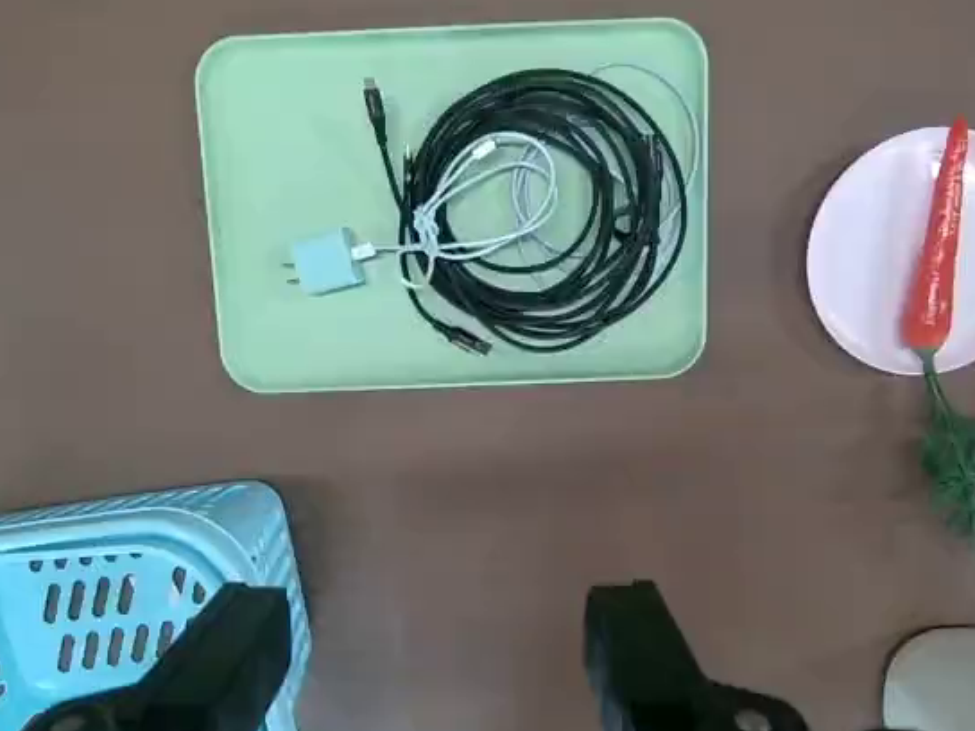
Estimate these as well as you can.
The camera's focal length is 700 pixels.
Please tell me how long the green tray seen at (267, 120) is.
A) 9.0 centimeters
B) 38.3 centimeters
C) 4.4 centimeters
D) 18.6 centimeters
B
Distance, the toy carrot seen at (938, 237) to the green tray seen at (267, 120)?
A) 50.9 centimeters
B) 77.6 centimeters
A
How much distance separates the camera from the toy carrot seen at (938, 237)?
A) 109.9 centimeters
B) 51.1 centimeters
B
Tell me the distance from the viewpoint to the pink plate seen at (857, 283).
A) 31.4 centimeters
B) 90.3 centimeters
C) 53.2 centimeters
C
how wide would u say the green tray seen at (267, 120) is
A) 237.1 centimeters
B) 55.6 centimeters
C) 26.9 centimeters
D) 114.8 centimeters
C
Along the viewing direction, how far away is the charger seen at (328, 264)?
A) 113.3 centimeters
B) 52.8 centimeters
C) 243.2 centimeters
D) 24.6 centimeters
B
